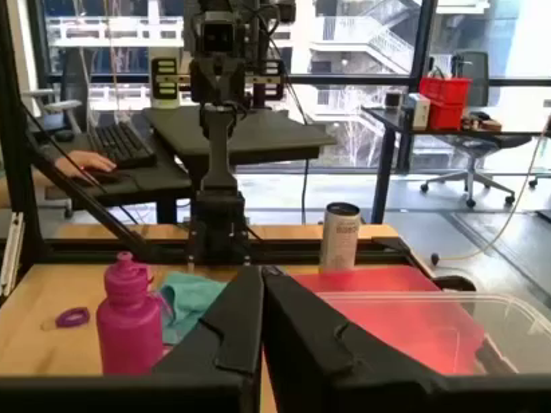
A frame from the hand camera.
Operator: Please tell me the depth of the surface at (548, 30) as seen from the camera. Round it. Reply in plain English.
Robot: Its depth is about 390 cm.
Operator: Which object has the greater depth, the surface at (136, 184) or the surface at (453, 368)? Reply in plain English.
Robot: It would be the surface at (136, 184).
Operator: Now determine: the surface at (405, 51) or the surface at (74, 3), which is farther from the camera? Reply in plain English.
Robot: Looks like the surface at (405, 51).
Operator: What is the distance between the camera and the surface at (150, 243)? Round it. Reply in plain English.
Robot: The camera is 87 cm from the surface at (150, 243).
